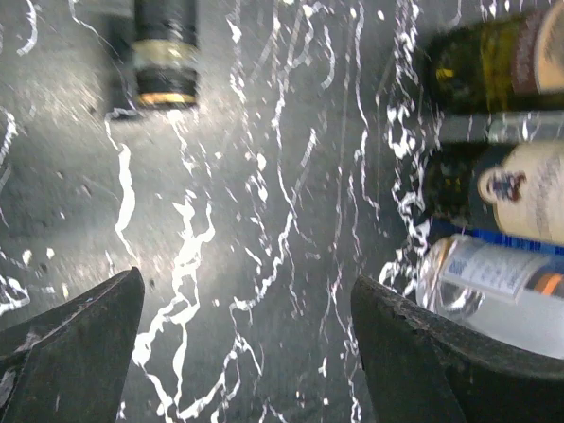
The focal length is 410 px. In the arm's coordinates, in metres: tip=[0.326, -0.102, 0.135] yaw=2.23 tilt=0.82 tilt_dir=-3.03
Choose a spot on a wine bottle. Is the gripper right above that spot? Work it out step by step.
Wine bottle: at (559, 193)
Spot straight below the gripper: (150, 224)
Gap right in the picture ≈ 0.234 m
Gap up in the picture ≈ 0.019 m
Picture right, in the arm's axes = (cos(yaw), sin(yaw)) = (cos(2.23), sin(2.23)) = (-0.612, 0.790)
Picture up, in the arm's axes = (-sin(yaw), cos(yaw)) = (-0.790, -0.612)
Move = gap right × picture right + gap up × picture up = 0.234 × (-0.612, 0.790) + 0.019 × (-0.790, -0.612) = (-0.158, 0.173) m
Goal = tip + move = (0.326, -0.102) + (-0.158, 0.173) = (0.168, 0.071) m
Length of the move = √((-0.158)² + 0.173²) = 0.234 m
Lined up (within 0.02 m)? 0.234 ≥ 0.02, so no
